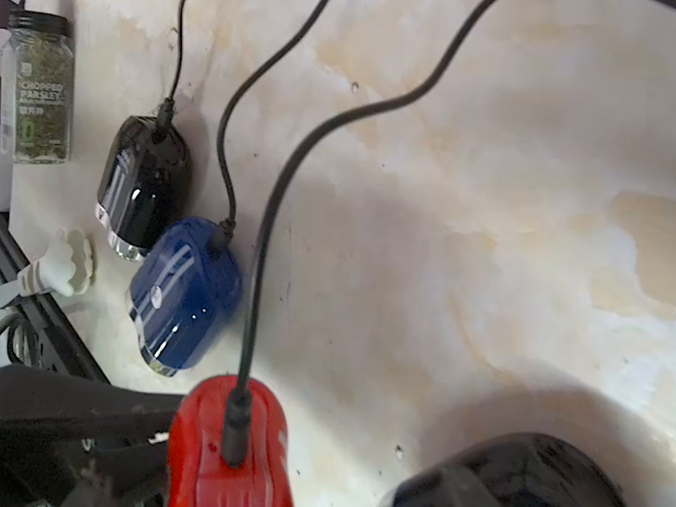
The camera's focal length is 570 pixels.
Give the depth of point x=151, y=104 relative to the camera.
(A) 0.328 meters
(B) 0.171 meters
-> A
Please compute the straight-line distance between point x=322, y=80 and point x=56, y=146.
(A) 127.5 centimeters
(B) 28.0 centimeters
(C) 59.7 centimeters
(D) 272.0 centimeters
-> B
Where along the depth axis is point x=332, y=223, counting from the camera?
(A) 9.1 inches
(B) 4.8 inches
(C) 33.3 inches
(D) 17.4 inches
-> A
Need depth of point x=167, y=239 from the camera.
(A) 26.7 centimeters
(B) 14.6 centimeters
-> A
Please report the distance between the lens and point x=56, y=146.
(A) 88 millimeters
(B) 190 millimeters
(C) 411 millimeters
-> C
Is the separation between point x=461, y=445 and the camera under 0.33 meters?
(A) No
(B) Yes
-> B
